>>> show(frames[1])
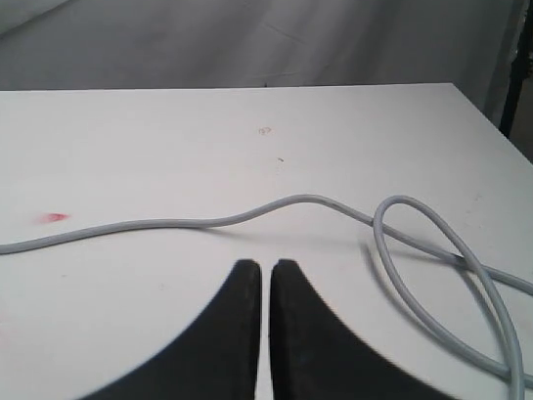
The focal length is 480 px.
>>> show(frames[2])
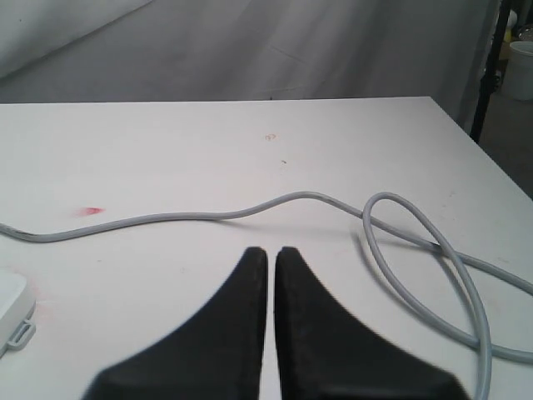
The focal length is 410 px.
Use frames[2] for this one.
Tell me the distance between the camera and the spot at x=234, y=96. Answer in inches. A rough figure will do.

About 38 inches.

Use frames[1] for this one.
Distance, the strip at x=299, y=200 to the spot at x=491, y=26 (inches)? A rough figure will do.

About 30 inches.

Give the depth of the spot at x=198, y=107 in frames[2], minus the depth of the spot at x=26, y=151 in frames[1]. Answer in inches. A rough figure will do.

5 inches.

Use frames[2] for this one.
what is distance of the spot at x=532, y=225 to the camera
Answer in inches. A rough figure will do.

About 16 inches.

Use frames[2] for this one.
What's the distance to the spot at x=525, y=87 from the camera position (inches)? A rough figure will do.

About 97 inches.

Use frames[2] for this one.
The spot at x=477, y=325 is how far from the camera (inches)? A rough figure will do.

About 12 inches.

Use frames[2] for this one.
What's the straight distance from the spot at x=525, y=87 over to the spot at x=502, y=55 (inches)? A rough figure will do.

About 10 inches.

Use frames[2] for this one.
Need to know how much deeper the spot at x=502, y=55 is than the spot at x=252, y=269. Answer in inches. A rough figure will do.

About 97 inches.

